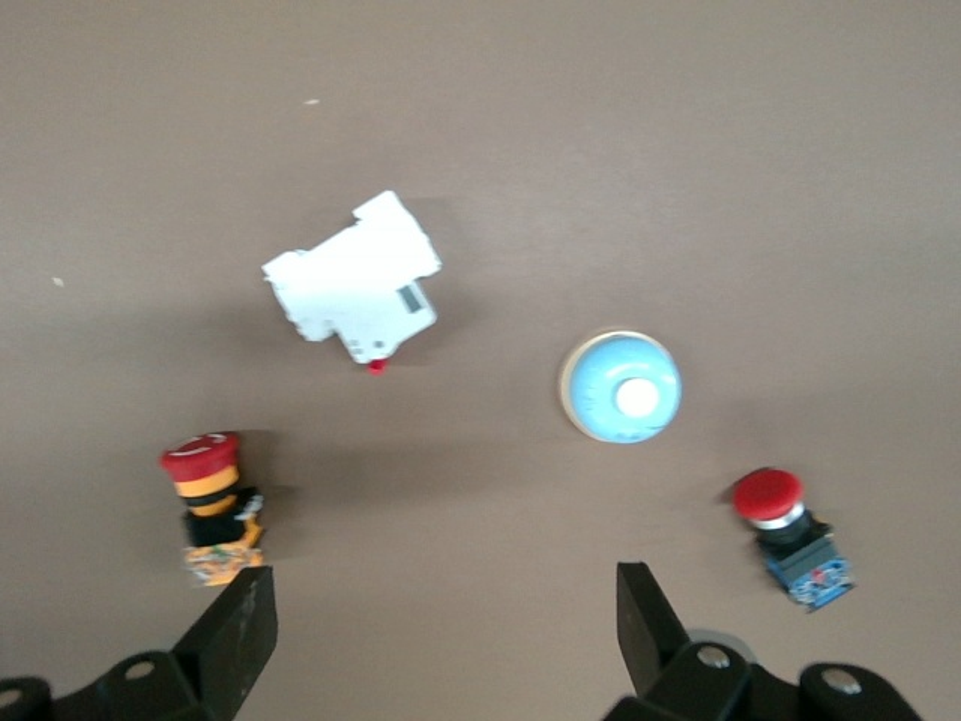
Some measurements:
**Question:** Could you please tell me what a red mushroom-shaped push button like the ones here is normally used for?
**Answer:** It is normally pressed to stop a machine quickly in an emergency.

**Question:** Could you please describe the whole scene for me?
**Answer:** Several small items are spread out on a plain brownish-grey surface: a white device with a small red tip, a round light blue object with a white centre, and two push-button switches with red caps. Two black gripper fingers reach in from the bottom of the photo.

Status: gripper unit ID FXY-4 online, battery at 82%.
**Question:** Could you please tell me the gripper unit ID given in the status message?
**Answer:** It is FXY-4.

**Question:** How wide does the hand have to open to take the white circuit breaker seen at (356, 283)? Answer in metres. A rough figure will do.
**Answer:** approx. 0.08 m

